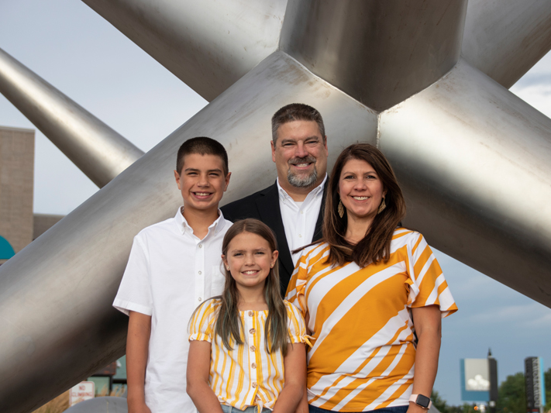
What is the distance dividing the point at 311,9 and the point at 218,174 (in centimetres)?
138

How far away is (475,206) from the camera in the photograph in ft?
11.1

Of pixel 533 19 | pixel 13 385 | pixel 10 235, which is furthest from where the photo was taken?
pixel 10 235

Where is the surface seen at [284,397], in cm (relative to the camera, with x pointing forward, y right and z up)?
(229, 4, -74)

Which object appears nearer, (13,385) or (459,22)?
(13,385)

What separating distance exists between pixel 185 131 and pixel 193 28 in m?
1.24

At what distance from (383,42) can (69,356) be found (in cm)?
240

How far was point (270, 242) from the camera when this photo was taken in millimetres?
2601

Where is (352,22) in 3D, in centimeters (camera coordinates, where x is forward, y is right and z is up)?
(335, 44, 105)

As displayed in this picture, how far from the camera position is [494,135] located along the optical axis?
3426 mm

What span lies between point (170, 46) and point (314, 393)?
3.20 m

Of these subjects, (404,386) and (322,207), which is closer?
(404,386)

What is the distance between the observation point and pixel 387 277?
2354mm

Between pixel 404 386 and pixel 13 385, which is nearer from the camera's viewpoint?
pixel 404 386

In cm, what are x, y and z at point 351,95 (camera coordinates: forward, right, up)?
(368, 47, 69)

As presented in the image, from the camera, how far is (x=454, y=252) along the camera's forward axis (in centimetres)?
373

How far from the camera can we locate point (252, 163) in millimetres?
3477

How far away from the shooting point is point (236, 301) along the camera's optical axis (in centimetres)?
252

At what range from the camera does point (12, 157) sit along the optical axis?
111 feet

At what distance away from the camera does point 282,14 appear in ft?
13.9

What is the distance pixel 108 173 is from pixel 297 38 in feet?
9.37

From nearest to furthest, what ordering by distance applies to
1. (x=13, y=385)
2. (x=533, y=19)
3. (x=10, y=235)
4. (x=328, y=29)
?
(x=13, y=385)
(x=328, y=29)
(x=533, y=19)
(x=10, y=235)

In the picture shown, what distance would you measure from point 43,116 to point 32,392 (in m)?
3.73
